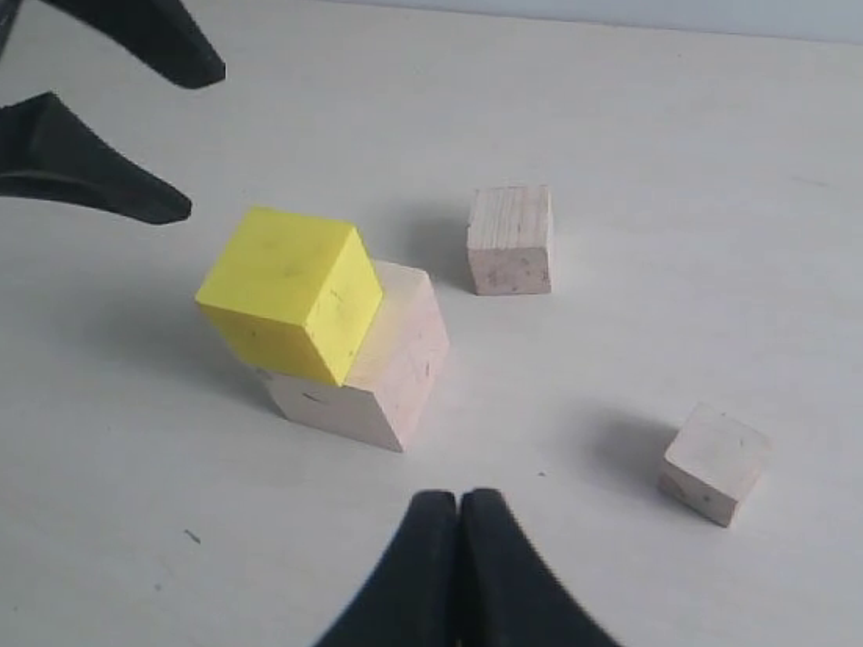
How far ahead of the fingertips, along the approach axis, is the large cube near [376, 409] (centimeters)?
27.1 cm

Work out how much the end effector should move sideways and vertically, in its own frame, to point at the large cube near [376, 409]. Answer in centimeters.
3.7 cm to the left and 10.9 cm down

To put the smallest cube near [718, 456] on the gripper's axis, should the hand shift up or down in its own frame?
down

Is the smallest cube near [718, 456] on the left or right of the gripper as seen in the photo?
right

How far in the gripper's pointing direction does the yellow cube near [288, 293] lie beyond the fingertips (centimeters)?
24.3 cm

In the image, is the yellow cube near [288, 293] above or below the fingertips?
above

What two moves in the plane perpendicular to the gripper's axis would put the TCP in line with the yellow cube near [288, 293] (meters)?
0.073 m to the left and 0.035 m down

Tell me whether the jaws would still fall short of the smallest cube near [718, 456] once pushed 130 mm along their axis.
yes

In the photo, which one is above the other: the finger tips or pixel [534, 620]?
the finger tips

